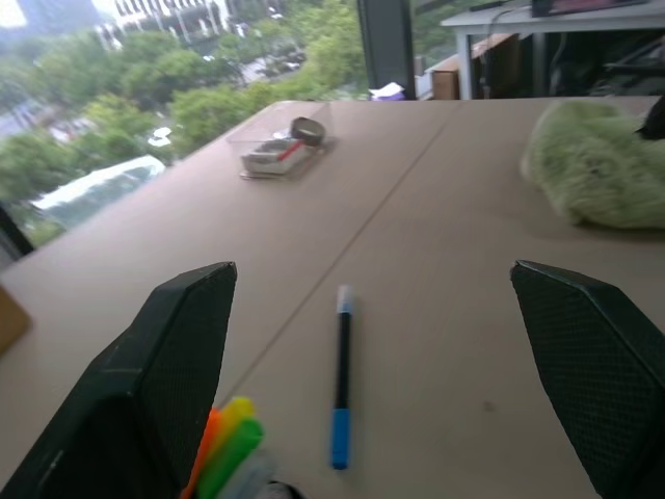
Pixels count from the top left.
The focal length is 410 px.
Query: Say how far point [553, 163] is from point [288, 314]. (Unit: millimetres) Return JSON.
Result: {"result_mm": 257}
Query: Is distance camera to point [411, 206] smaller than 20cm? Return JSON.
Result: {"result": false}
